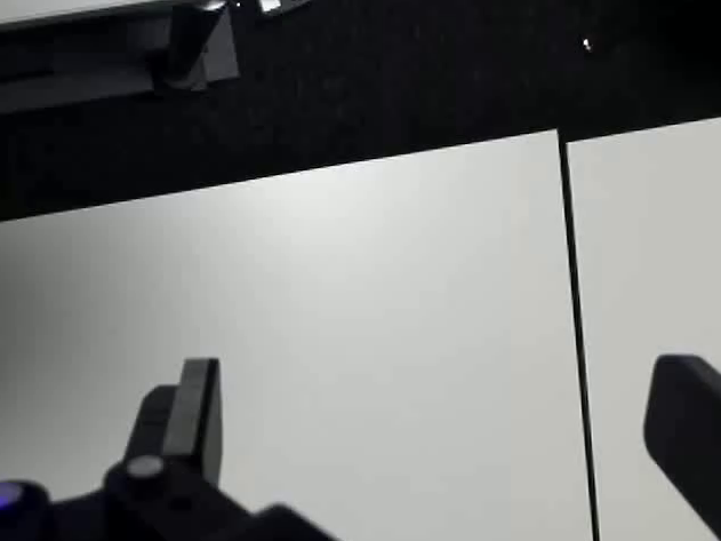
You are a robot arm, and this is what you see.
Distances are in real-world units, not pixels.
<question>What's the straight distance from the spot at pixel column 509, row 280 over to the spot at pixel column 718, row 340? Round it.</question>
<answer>The distance from the spot at pixel column 509, row 280 to the spot at pixel column 718, row 340 is 0.18 m.</answer>
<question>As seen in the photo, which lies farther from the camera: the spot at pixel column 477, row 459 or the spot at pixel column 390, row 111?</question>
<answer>Out of the spot at pixel column 477, row 459 and the spot at pixel column 390, row 111, the one further from the camera is the spot at pixel column 390, row 111.</answer>
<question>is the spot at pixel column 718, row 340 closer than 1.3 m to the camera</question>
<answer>yes</answer>
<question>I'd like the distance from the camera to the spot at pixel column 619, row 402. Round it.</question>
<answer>In this image, the depth of the spot at pixel column 619, row 402 is roughly 0.62 m.</answer>
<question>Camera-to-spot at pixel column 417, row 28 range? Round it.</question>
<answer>The spot at pixel column 417, row 28 has a depth from the camera of 1.41 m.</answer>
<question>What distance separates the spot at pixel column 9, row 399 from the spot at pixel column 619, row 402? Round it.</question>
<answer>The spot at pixel column 619, row 402 lies at a distance from the spot at pixel column 9, row 399 of about 0.45 m.</answer>
